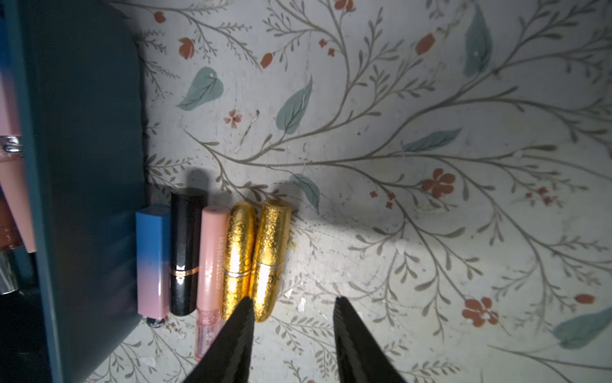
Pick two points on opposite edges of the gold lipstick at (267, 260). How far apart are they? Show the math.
True span ≈ 1.8 cm
Edges: (253, 258), (283, 263)
Span in the image = √((283 − 253)² + (263 − 258)²) = 30 px
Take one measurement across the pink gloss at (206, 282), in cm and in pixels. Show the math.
True span ≈ 1.5 cm
Edges: (198, 282), (222, 283)
Span in the image = √((222 − 198)² + (283 − 282)²) = 24 px
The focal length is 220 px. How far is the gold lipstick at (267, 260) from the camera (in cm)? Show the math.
Depth = focal length × true span ÷ span in the image = 220 × 1.8 ÷ 30 = 13.2 cm
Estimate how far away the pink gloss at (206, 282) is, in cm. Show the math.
Depth = focal length × true span ÷ span in the image = 220 × 1.5 ÷ 24 = 13.8 cm
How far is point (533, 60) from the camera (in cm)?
10.4
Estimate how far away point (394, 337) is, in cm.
13.8
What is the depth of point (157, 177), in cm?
15.2
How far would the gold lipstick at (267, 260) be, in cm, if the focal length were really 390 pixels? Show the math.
Depth = focal length × true span ÷ span in the image = 390 × 1.8 ÷ 30 = 23.4 cm
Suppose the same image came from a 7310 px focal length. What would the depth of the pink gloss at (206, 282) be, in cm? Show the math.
Depth = focal length × true span ÷ span in the image = 7310 × 1.5 ÷ 24 = 456.9 cm
